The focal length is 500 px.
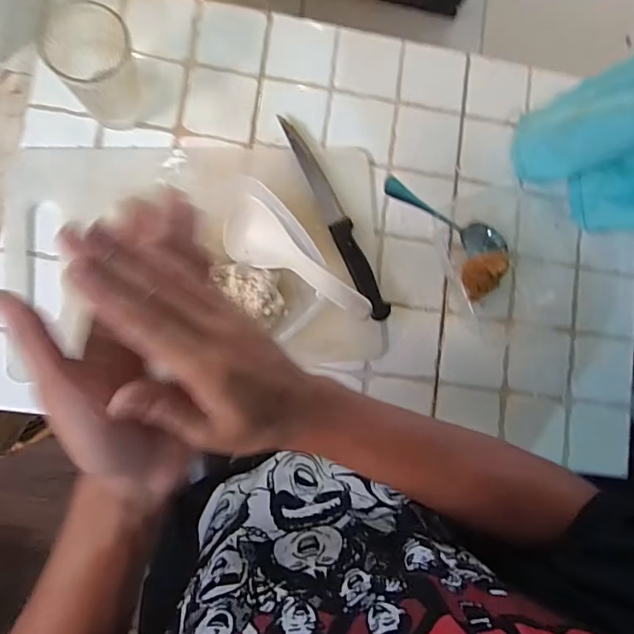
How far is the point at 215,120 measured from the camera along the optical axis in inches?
22.73

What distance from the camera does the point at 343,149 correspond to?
0.587 meters

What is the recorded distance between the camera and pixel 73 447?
0.259 meters

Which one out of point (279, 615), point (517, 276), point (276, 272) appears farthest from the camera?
point (517, 276)

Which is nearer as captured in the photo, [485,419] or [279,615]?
[279,615]

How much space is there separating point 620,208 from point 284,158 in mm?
391

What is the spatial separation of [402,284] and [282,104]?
0.257 m

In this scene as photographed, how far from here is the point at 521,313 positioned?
1.979ft

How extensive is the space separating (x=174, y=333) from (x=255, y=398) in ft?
0.211

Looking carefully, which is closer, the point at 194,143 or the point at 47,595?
the point at 47,595

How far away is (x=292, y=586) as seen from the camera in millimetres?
309

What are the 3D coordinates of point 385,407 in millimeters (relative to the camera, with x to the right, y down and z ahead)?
(49, 64, 353)

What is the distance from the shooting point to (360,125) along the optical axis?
597 millimetres

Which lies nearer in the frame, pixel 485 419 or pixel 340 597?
pixel 340 597

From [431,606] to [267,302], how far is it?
335mm

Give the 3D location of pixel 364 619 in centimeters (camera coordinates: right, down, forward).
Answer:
(2.6, 16.4, 26.7)

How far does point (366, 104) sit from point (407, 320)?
26.6cm

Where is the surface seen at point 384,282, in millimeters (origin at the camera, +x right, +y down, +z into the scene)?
(79, -41, 586)

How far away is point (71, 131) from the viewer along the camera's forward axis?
557mm

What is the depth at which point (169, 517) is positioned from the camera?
1.839 feet

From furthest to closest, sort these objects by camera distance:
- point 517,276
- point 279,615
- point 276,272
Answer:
point 517,276
point 276,272
point 279,615

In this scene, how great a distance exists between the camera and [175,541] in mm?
555

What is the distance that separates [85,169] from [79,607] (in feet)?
1.407
